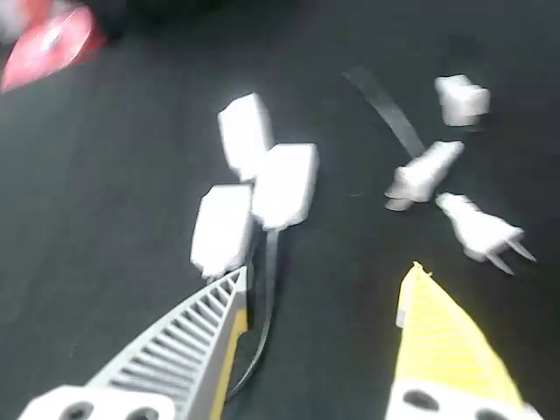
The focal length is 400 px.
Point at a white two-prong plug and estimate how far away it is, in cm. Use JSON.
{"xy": [416, 178], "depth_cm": 23.1}
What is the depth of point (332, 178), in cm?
24.7
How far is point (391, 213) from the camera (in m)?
0.227
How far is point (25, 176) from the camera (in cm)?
32.3
